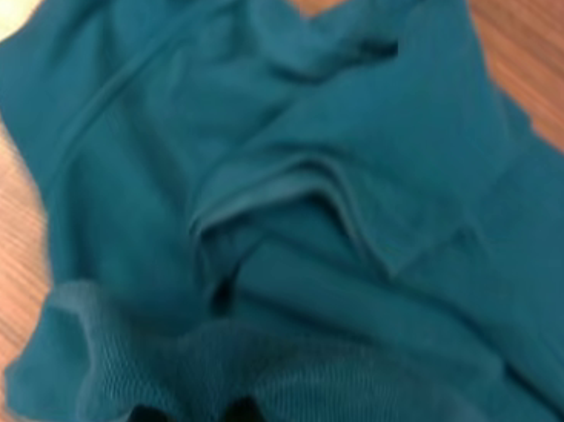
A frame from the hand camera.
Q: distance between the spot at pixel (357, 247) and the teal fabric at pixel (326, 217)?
21 millimetres
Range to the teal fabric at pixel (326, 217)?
252 millimetres
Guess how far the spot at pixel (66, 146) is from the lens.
227 millimetres
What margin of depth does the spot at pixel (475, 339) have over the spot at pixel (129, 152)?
47 millimetres
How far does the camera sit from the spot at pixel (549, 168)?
302 millimetres
